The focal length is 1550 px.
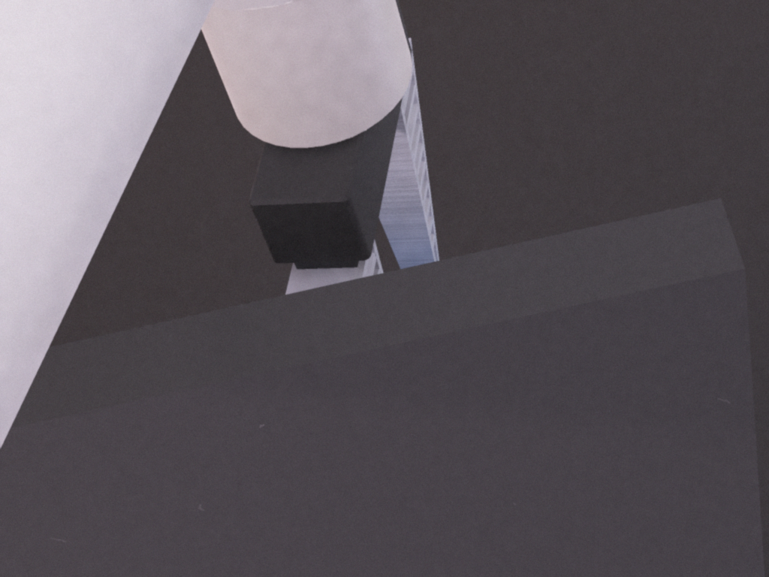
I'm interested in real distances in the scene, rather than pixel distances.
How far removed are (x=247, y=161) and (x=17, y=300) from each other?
2.205 m

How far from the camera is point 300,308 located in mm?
330

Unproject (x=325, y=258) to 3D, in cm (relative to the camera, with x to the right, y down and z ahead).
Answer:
(-2.0, -1.0, 52.0)

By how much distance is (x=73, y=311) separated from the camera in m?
2.316

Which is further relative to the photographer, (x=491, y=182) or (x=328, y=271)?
(x=491, y=182)

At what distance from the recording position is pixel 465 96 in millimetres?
2432

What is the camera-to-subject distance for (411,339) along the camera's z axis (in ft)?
1.042

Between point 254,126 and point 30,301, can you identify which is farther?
point 254,126

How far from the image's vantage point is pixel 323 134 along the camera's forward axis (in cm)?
50.5

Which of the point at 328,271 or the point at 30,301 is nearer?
the point at 30,301

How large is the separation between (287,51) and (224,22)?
0.021 m

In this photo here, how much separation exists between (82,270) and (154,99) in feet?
0.153

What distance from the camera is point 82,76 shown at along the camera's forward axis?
0.284 m

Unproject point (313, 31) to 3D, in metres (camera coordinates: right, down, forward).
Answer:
(-0.022, -0.078, 0.474)

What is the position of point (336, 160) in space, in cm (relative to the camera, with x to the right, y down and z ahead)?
(-1.6, -4.2, 50.7)

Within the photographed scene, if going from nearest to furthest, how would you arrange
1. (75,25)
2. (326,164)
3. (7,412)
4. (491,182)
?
(7,412)
(75,25)
(326,164)
(491,182)

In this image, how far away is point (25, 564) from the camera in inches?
14.37

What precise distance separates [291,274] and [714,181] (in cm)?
175.5

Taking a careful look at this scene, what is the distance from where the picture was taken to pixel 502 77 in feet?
8.013

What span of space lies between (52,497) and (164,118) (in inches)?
88.61

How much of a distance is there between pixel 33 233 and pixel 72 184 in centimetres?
1.6

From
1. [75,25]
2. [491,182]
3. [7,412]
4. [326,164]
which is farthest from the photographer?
[491,182]

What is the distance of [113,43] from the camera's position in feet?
0.968
